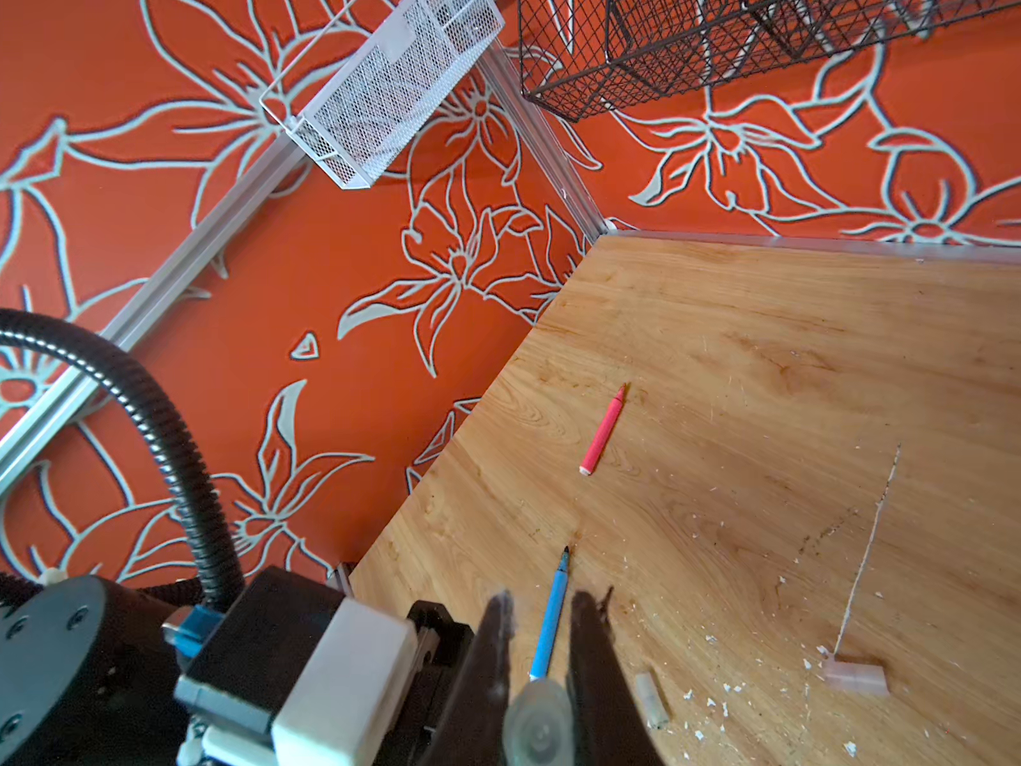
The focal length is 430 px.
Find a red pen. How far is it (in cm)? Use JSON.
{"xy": [604, 432], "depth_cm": 53.8}
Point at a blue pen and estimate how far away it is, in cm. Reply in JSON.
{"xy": [552, 617], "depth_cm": 44.2}
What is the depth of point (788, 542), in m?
0.36
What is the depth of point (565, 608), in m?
0.45
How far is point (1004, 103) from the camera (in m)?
0.33
